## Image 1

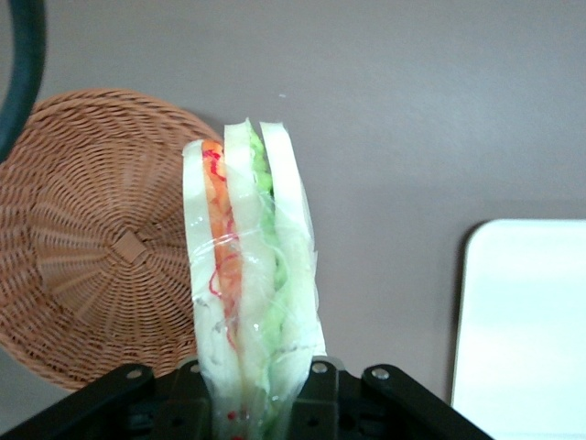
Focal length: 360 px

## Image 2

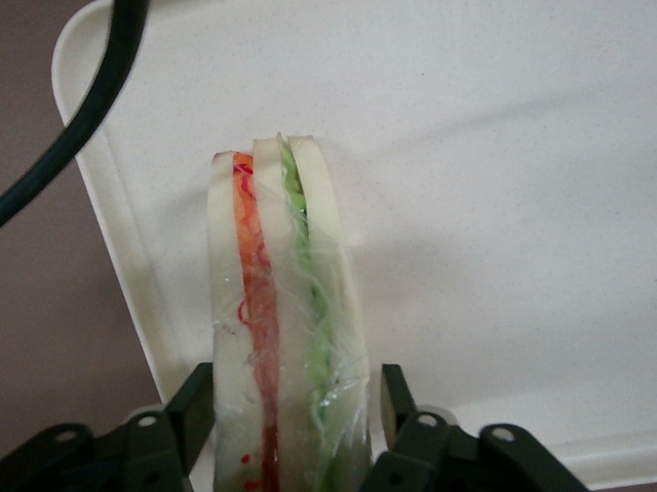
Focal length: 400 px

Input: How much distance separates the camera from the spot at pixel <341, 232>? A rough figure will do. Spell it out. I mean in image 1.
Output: Thirty-seven centimetres
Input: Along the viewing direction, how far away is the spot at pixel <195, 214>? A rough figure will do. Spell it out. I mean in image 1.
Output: Twelve centimetres
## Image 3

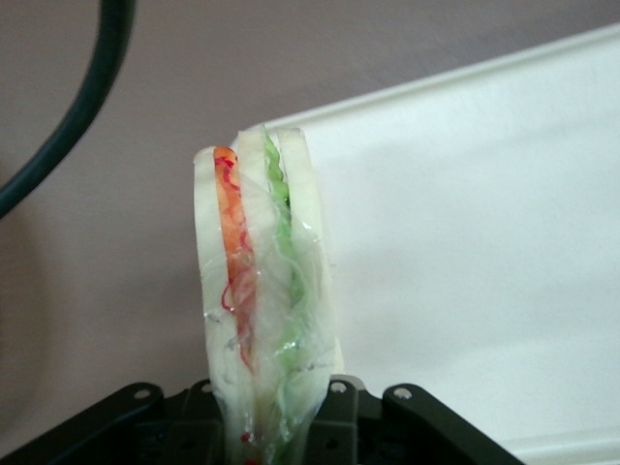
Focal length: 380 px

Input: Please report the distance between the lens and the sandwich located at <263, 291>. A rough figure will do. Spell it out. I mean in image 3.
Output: Eleven centimetres
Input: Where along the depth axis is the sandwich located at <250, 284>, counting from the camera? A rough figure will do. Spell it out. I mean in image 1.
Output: Eleven centimetres
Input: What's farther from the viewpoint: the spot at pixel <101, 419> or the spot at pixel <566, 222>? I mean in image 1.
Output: The spot at pixel <566, 222>
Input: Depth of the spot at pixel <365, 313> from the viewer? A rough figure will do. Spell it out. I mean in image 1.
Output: Thirty-eight centimetres
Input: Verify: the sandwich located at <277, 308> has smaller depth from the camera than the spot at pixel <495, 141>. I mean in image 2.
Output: Yes
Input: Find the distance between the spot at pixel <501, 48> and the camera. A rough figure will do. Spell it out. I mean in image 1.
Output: Thirty-four centimetres
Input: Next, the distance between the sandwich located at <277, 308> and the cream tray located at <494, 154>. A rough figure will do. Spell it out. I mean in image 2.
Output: Twelve centimetres
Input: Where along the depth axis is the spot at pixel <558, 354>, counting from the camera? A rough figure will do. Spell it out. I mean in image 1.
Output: Thirty-eight centimetres
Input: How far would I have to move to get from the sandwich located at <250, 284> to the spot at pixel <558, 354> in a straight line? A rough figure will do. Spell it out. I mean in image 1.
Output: Forty-two centimetres
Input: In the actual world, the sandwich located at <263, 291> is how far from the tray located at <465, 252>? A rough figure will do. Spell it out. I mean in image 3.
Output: Eighteen centimetres
